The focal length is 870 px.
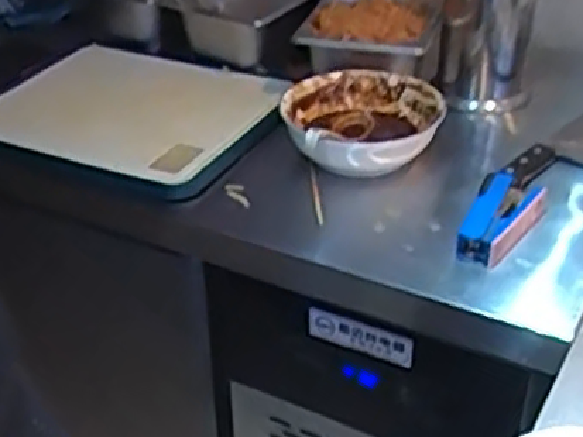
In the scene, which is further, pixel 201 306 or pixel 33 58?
pixel 33 58

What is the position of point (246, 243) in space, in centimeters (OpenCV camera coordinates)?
(-4.5, 2.4, 85.2)

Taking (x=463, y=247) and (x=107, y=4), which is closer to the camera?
(x=463, y=247)

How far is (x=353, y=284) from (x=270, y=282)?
0.089 metres

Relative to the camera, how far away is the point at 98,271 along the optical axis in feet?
3.345

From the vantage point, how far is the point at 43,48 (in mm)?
1259

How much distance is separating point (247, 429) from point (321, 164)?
34.2 cm

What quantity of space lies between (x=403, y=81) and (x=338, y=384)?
1.141 feet

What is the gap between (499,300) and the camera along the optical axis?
78.4 cm

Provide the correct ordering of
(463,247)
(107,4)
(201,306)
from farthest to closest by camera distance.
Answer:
(107,4) > (201,306) > (463,247)

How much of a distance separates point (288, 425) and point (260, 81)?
16.90 inches

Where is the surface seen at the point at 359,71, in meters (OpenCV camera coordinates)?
(0.077, -0.170, 1.017)

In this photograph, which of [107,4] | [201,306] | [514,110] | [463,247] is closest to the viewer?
[463,247]

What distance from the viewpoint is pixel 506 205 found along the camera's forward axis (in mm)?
852

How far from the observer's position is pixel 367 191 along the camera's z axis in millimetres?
908

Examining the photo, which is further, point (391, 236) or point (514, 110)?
point (514, 110)

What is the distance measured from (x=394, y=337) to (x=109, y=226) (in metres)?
0.341

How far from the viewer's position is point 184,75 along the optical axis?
1.167 meters

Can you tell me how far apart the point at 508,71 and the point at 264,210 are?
0.434m

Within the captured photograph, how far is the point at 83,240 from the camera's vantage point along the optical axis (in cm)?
99.9

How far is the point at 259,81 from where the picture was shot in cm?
110.9

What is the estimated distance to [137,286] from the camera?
99.8cm

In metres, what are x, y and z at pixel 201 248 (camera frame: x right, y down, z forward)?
(-0.093, 0.031, 0.886)
